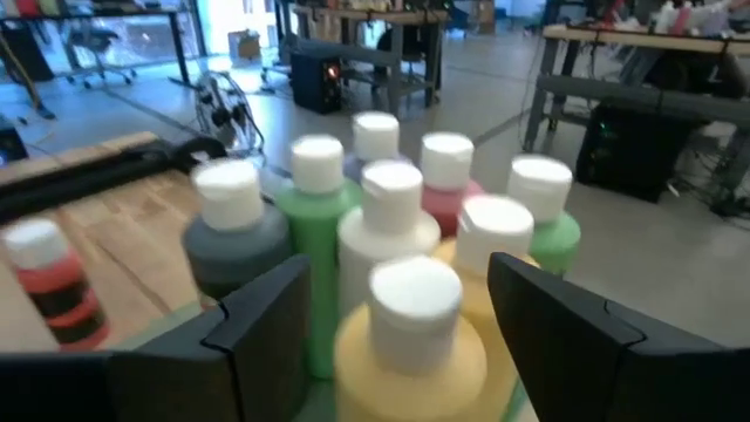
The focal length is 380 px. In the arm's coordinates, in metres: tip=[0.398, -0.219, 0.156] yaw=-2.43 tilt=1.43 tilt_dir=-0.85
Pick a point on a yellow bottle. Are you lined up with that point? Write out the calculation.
Yellow bottle: pixel (409, 340)
Where the gripper would land if lowered vertically: (409, 281)
Offset right in the image: about 0.000 m
Offset up in the image: about -0.013 m
Image right, in the arm's axes = (cos(yaw), sin(yaw)) = (cos(-2.43), sin(-2.43)) = (-0.757, -0.653)
Image up, in the arm's axes = (-sin(yaw), cos(yaw)) = (0.653, -0.757)
Move = offset right * image right + offset up * image up = 0.000 * (-0.757, -0.653) + (-0.013) * (0.653, -0.757) = (-0.008, 0.010) m
Goal = tip + move = (0.398, -0.219) + (-0.008, 0.010) = (0.390, -0.209) m
Length of the move = sqrt((-0.008)^2 + 0.010^2) = 0.013 m
Lined up (within 0.02 m)? 0.013 < 0.02, so yes
